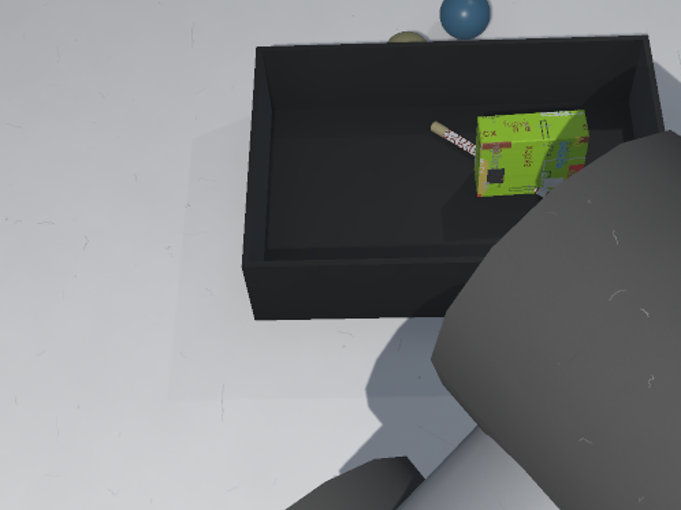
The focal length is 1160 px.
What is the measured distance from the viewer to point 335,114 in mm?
946

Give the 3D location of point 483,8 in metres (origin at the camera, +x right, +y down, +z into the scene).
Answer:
(0.118, -0.204, 0.955)

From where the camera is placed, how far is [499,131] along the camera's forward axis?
84.2cm

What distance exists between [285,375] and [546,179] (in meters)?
0.248

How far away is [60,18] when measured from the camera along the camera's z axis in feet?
3.365

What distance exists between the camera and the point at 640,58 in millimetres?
885

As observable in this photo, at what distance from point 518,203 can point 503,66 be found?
10.9cm

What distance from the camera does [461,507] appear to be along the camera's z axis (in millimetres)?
277

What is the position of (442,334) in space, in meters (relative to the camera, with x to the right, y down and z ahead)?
(0.023, 0.018, 0.264)

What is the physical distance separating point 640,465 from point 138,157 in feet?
2.470

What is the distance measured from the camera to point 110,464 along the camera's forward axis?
79.7 centimetres

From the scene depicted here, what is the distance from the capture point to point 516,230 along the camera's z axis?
0.813 ft

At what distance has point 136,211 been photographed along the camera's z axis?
2.984ft

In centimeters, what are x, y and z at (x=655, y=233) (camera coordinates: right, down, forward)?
(6.5, -0.5, 23.9)

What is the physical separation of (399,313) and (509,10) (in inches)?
12.54

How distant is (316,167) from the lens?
0.918 meters
